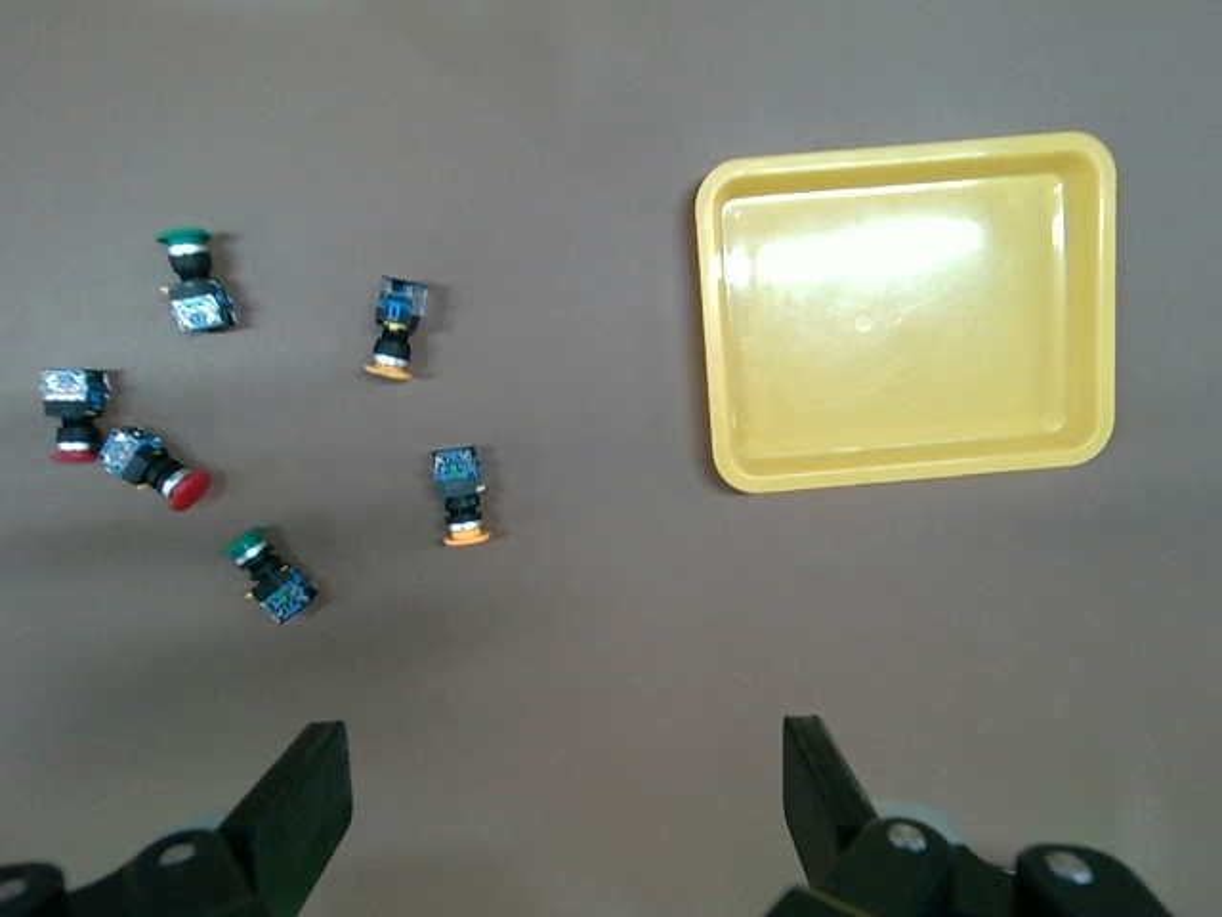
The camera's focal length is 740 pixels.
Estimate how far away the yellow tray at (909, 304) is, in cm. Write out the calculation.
Physical size: about 33.3 cm
Edges: (703, 329), (1116, 297)
Size in pixels = sqrt((1116 - 703)^2 + (329 - 297)^2) = 414 px
Distance = focal length * physical size / size in pixels = 740 * 33.3 / 414 = 59.5 cm
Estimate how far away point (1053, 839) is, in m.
0.676
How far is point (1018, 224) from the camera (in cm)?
60.1
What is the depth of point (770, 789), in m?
0.668
